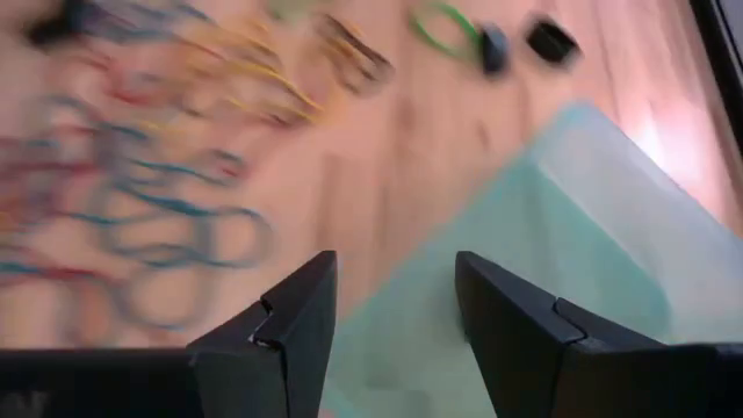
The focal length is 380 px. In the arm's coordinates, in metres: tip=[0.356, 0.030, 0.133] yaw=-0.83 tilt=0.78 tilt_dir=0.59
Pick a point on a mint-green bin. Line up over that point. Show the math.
Mint-green bin: pixel (582, 220)
Spot straight below the gripper: (352, 324)
Error right in the image ≈ 0.185 m
Error up in the image ≈ 0.085 m
Image right, in the arm's axes = (cos(yaw), sin(yaw)) = (cos(-0.83), sin(-0.83)) = (0.675, -0.738)
Image up, in the arm's axes = (-sin(yaw), cos(yaw)) = (0.738, 0.675)
Move = error right × image right + error up × image up = 0.185 × (0.675, -0.738) + 0.085 × (0.738, 0.675) = (0.188, -0.079) m
New position = tip + move = (0.356, 0.030) + (0.188, -0.079) = (0.544, -0.049) m
Distance to move = √(0.188² + (-0.079)²) = 0.204 m
Lined up already (within 0.02 m)? 0.204 ≥ 0.02, so no
